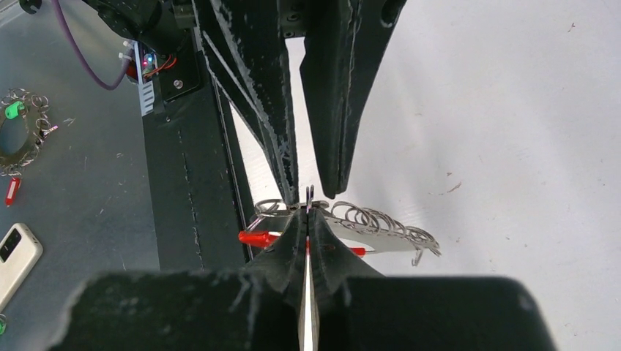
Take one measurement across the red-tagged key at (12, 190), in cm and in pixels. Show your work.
True size ≈ 5.0 cm
Opposite edges: (7, 205), (17, 178)
Size in the image = √((17 - 7)² + (205 - 178)²) = 29 px
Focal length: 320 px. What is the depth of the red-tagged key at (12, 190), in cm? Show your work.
Depth = focal length · true size / size in the image = 320 · 5.0 / 29 = 55.2 cm
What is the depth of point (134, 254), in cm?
45.0
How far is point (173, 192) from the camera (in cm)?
44.9
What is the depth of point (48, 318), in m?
0.473
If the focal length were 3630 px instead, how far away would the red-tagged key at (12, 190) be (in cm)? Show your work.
Depth = focal length · true size / size in the image = 3630 · 5.0 / 29 = 625.9 cm
